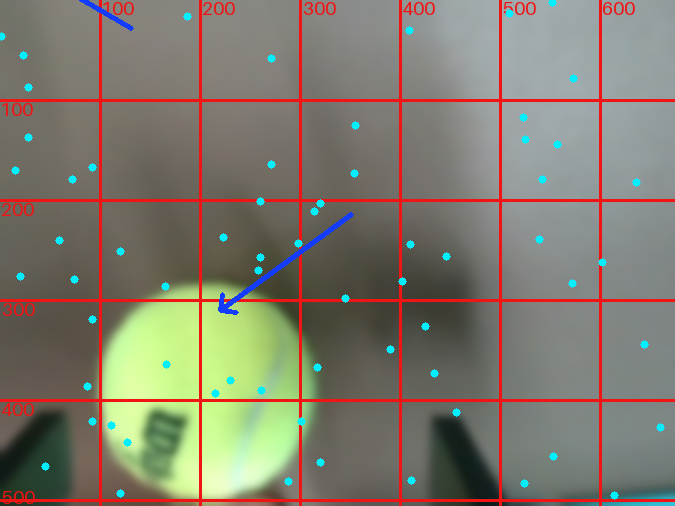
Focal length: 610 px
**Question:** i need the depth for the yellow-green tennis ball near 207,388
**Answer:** 16.8 cm

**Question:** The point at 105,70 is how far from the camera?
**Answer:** 20.3 cm

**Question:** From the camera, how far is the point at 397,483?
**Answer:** 23.8 cm

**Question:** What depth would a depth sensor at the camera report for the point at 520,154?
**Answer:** 19.6 cm

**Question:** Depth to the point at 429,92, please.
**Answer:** 19.4 cm

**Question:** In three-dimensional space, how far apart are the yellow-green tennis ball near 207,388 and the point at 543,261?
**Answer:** 11.5 cm

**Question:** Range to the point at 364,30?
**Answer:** 19.0 cm

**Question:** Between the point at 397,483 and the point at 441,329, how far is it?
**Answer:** 6.5 cm

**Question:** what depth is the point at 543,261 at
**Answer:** 20.6 cm

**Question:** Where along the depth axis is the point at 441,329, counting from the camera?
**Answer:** 21.8 cm

